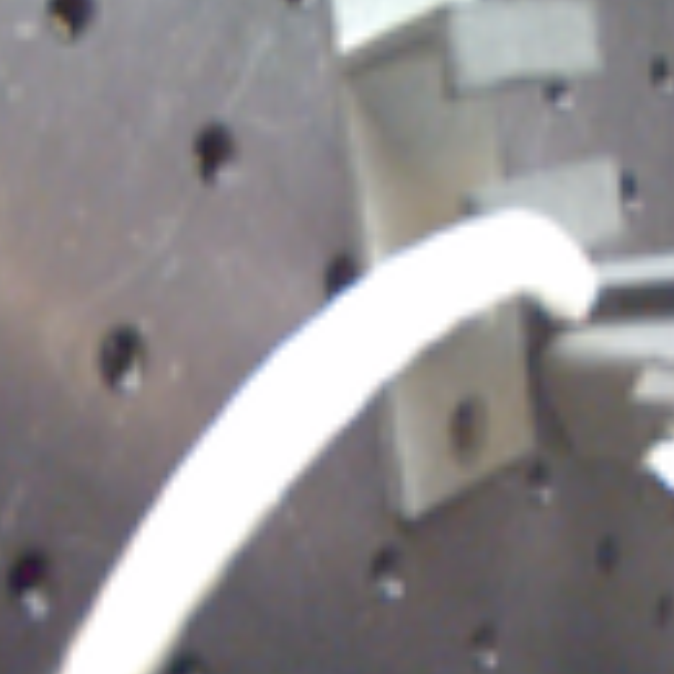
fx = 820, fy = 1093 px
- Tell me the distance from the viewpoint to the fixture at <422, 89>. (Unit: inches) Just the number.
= 4.7
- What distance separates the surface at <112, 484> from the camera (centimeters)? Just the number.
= 9.9
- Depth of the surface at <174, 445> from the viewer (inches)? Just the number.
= 4.1
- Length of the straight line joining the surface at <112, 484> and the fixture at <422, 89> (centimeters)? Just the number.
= 6.2
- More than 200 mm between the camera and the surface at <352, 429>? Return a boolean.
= false
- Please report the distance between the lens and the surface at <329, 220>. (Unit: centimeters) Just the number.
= 11.5
